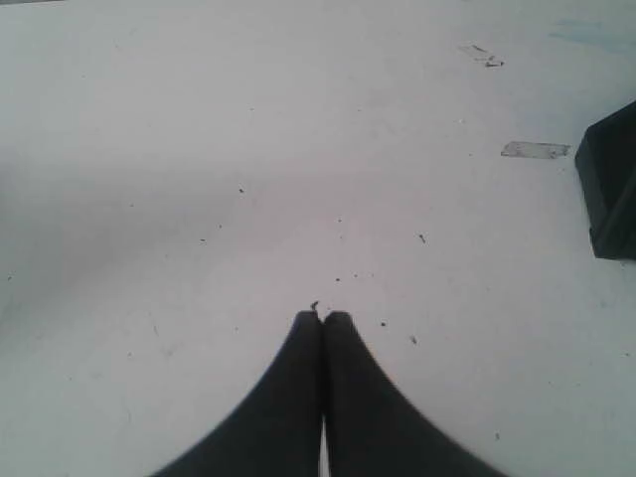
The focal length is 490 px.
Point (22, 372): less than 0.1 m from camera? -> No
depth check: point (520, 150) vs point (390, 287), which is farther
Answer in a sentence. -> Point (520, 150) is more distant.
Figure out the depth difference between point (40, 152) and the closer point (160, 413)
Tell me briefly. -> Estimated 0.168 m.
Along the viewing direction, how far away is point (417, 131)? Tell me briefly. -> 0.424 m from the camera.
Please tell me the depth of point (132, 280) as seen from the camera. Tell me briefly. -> Maybe 0.316 m.
